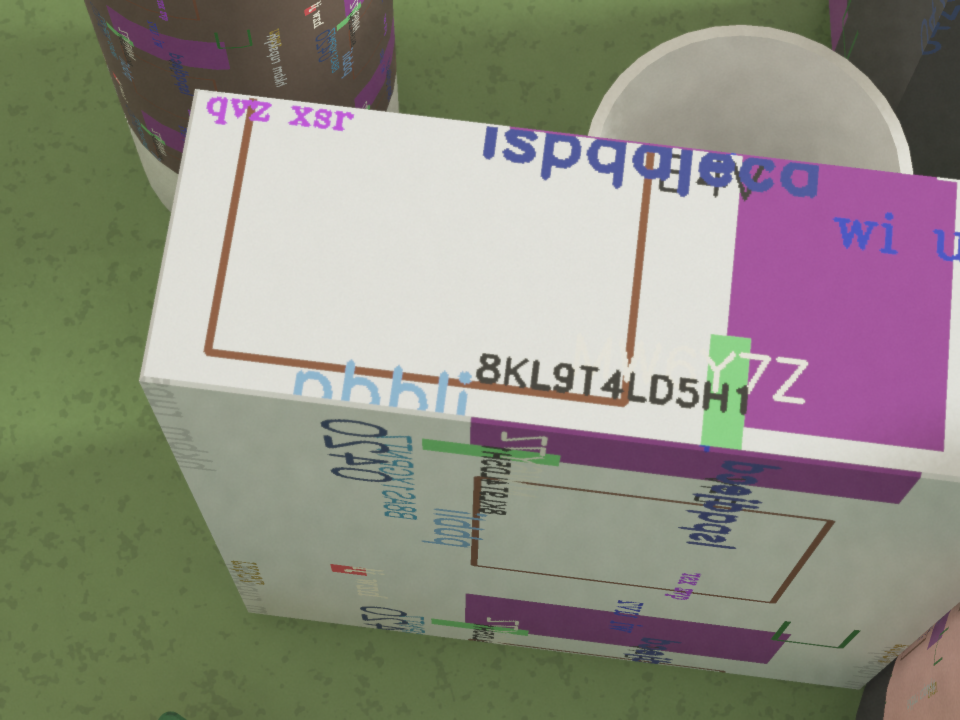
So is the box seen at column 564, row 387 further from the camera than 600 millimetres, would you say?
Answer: No.
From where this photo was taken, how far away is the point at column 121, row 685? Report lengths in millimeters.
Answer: Somewhere near 522 millimetres.
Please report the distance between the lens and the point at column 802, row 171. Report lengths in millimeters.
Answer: Close to 358 millimetres.
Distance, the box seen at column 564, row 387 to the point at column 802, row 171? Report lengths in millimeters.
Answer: I get 60 millimetres.
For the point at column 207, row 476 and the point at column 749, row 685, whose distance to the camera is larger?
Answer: The point at column 749, row 685 is further.
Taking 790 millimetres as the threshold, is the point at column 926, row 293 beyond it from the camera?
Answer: No.
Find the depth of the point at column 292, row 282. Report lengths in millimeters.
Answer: 349 millimetres or so.
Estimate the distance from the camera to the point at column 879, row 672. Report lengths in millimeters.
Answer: About 509 millimetres from the camera.
